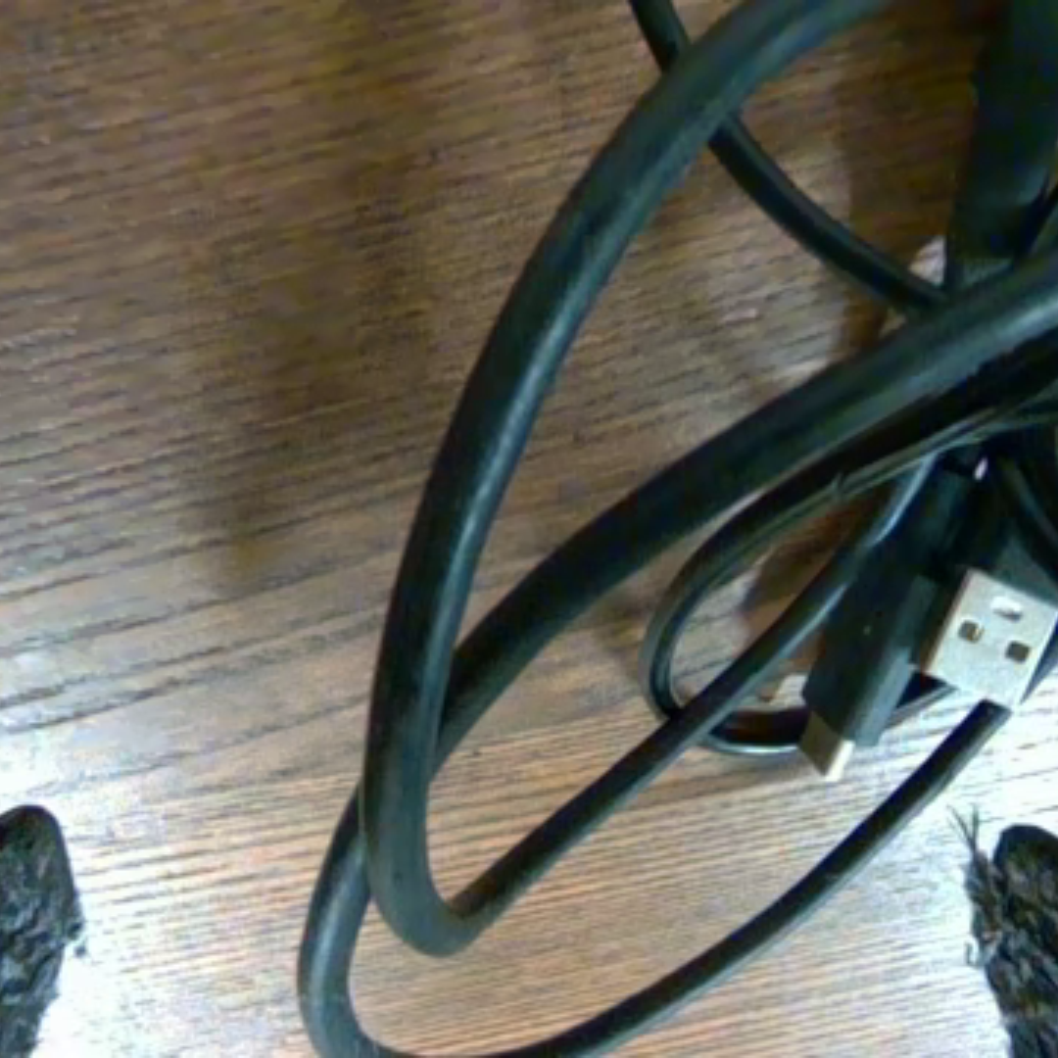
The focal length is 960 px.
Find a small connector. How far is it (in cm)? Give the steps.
Location: (985, 648)
Opposite edges: (966, 692), (1013, 588)
Apparent size = √((1013 - 966)² + (692 - 588)²) = 114 px
Physical size ≈ 1.4 cm
Depth = focal length · physical size / apparent size = 960 · 1.4 / 114 = 11.8 cm
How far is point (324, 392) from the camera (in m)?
0.10
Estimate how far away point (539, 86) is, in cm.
9.5
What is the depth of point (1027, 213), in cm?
10.2
